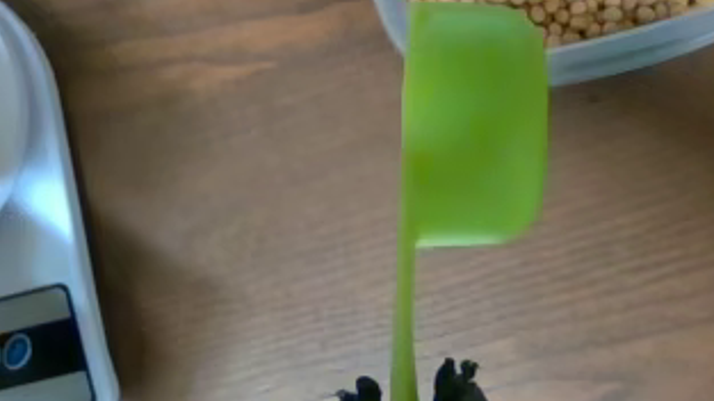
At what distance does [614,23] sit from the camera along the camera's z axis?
276 millimetres

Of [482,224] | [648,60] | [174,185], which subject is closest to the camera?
[482,224]

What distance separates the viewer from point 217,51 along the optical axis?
0.348m

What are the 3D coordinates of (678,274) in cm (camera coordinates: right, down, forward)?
(14.0, 3.2, 31.4)

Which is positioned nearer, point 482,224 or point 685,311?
point 482,224

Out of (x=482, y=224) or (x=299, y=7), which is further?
(x=299, y=7)

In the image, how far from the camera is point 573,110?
0.327 meters

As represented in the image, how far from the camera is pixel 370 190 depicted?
33.3 cm

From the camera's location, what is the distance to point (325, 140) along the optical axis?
338 mm

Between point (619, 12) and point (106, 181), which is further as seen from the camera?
point (106, 181)

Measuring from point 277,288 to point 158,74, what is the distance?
0.378 feet

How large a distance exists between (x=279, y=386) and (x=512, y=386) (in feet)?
0.332

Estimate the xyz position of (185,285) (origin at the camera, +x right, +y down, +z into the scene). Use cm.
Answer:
(-7.6, 3.8, 33.7)

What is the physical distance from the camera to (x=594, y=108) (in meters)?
0.326

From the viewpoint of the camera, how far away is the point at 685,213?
1.039ft

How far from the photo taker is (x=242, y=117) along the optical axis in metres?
0.343

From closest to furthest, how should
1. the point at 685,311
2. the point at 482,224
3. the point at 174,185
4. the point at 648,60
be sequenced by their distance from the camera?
the point at 482,224 < the point at 648,60 < the point at 685,311 < the point at 174,185

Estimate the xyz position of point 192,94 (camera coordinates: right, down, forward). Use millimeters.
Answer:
(-76, -49, 347)

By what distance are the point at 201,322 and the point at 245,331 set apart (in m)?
0.020

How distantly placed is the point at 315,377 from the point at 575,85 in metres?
0.174

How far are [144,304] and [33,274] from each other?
48mm

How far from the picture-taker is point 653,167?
0.320 metres

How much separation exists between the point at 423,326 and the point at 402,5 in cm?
13.8
